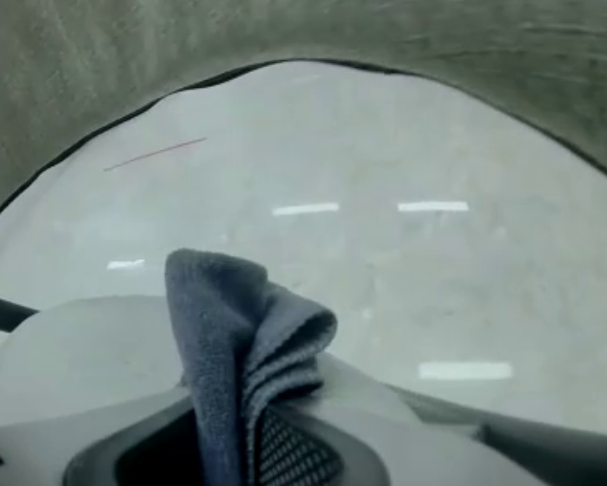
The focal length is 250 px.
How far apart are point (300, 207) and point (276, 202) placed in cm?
9.1

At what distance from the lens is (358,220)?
2.492 feet

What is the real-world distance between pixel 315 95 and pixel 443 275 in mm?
1227

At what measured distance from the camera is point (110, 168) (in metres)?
1.40

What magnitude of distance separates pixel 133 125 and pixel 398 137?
2.20m

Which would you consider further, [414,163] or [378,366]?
[414,163]

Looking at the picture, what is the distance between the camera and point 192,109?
168.6cm

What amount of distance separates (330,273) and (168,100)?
8.004ft

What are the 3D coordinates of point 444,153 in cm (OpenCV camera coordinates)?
(53.3, -32.7, 90.3)

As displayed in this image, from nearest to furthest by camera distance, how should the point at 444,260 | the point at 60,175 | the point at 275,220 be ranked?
1. the point at 444,260
2. the point at 275,220
3. the point at 60,175

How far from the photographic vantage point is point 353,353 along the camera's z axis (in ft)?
1.71

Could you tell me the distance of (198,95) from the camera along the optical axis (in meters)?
1.87

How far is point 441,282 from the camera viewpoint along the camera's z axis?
1.972 feet

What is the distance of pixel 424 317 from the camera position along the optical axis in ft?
1.81

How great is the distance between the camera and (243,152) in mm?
1126

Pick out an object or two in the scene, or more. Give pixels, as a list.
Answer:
- dark blue cloth (233,348)

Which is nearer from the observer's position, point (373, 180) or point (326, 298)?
point (326, 298)

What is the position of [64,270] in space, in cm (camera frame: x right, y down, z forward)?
(-112.2, 11.4, 83.4)
